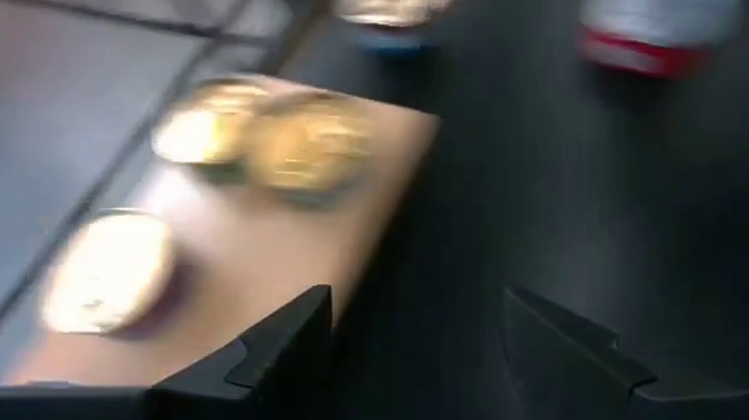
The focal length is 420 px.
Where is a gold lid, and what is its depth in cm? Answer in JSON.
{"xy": [113, 268], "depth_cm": 27.0}
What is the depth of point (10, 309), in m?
1.527
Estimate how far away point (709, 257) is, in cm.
27.2
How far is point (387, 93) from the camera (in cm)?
39.8
